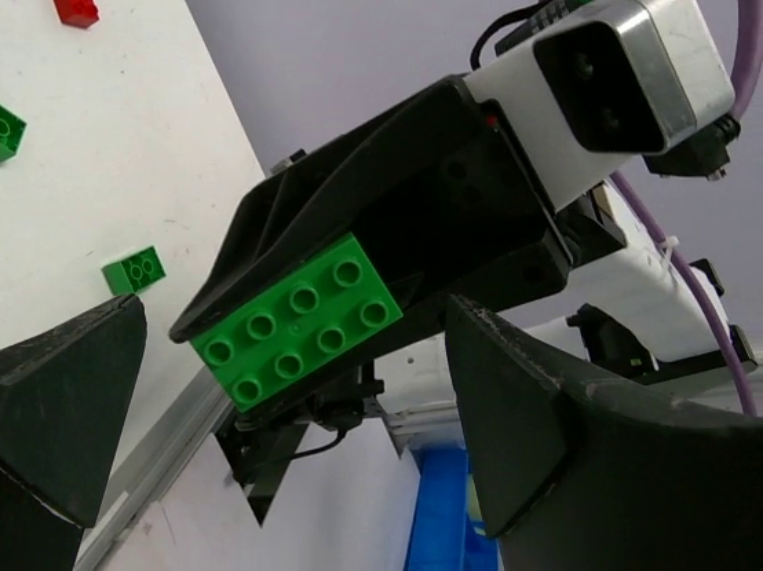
<question>An arrow in the image starts at the green brick located at (332, 303) and ends at the green lego located at (134, 274). Ignoring vertical movement, which way does it point, right or left? Format: JSON</question>
<answer>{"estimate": "left"}</answer>
<question>To line the green lego located at (134, 274) up vertically with the green brick located at (332, 303) in the picture, must the green lego located at (134, 274) slide to the left? Format: JSON</question>
<answer>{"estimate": "no"}</answer>
<question>If the camera focused exactly on the green lego located at (134, 274), would the green brick located at (332, 303) be blurred because it lies behind the focus or in front of the focus? Format: JSON</question>
<answer>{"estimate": "in front of the focus"}</answer>
<question>With only the camera's flash lighting them and equally reflective surfaces, which should I tell someone will look brighter, the green brick located at (332, 303) or the green lego located at (134, 274)? Format: JSON</question>
<answer>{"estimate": "the green brick"}</answer>
